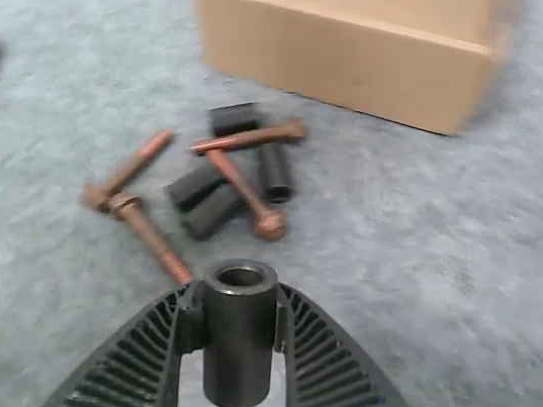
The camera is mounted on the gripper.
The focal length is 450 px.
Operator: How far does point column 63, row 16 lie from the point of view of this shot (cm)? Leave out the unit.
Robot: 38.3
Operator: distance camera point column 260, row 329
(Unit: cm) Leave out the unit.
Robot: 11.9
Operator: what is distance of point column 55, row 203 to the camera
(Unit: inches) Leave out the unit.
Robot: 11.0
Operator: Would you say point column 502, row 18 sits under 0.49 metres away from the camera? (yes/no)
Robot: Yes
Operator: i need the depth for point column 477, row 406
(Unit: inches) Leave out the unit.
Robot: 8.6
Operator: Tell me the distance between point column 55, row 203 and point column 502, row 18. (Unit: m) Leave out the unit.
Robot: 0.300
